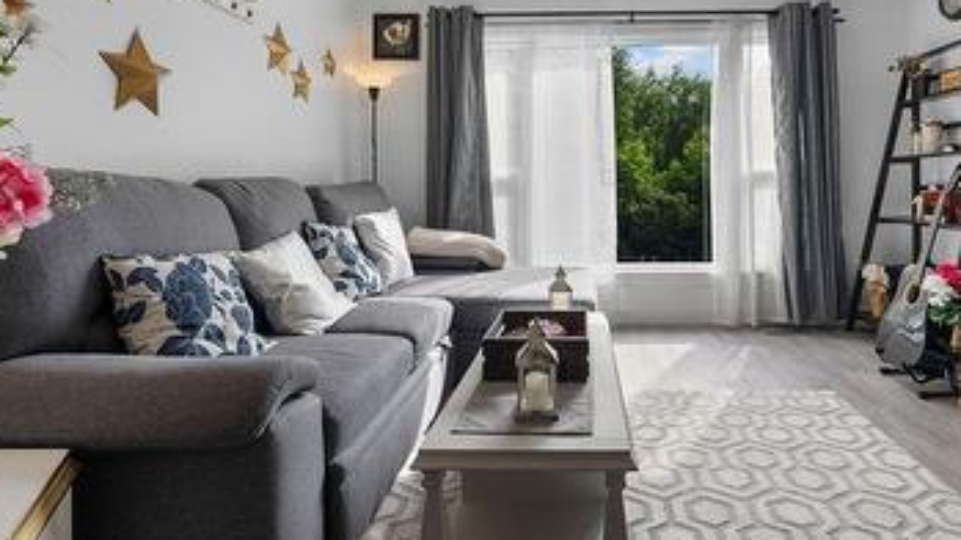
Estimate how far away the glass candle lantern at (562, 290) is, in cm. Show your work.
Edges: (560, 265), (560, 309)
Real span ≈ 18.0 cm
Span in pixels = 309 − 265 = 44 px
Focal length ≈ 670 px
Distance = focal length × real span ÷ span in pixels = 670 × 18.0 ÷ 44 = 274.1 cm
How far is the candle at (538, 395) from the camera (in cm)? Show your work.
Edges: (538, 371), (538, 414)
Real span ≈ 10.1 cm
Span in pixels = 414 − 371 = 43 px
Distance = focal length × real span ÷ span in pixels = 670 × 10.1 ÷ 43 = 157.4 cm
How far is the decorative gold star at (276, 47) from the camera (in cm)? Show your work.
Edges: (276, 23), (281, 71)
Real span ≈ 25.0 cm
Span in pixels = √((281 − 276)² + (71 − 23)²) = 48 px
Distance = focal length × real span ÷ span in pixels = 670 × 25.0 ÷ 48 = 349.0 cm
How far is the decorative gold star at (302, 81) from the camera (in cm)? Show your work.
Edges: (303, 60), (303, 102)
Real span ≈ 23.2 cm
Span in pixels = 102 − 60 = 42 px
Distance = focal length × real span ÷ span in pixels = 670 × 23.2 ÷ 42 = 370.1 cm
